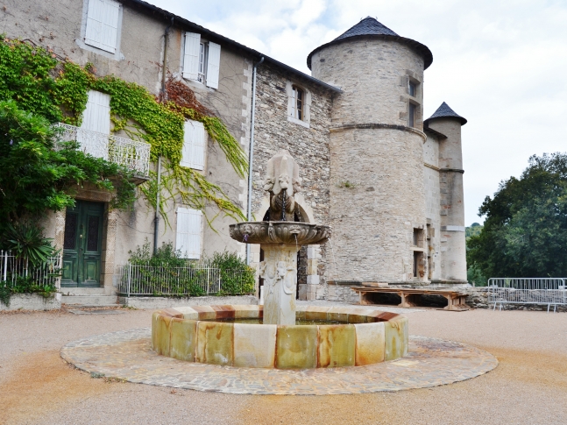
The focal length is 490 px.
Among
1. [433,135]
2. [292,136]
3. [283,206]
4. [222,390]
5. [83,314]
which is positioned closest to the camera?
[222,390]

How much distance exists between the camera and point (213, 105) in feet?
48.6

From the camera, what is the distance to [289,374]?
4.66 m

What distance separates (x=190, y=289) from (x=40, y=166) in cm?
485

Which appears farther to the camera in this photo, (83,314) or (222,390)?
(83,314)

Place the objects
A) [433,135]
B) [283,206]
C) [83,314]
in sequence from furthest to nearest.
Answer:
[433,135]
[83,314]
[283,206]

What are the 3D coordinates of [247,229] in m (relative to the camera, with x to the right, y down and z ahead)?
(-0.44, 0.20, 5.95)

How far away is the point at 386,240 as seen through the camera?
684 inches

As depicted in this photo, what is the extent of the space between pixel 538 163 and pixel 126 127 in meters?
23.1

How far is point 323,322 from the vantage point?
7.59m

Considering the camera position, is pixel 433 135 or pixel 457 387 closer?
pixel 457 387

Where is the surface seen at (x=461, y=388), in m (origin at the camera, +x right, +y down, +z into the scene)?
(1.57, 1.55, 4.29)

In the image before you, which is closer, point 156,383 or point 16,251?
point 156,383

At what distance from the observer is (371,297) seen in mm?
16195

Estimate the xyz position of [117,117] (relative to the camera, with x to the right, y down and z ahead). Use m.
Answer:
(-4.35, -2.49, 12.82)

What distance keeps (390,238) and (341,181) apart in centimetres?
277

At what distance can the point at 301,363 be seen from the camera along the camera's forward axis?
4898 mm

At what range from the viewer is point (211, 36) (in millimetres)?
14607

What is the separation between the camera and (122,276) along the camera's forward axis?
1218cm

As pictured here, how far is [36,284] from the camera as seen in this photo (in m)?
10.1

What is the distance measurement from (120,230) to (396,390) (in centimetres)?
985

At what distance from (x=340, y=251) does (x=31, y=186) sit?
35.3 ft

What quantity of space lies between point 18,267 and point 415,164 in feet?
45.7
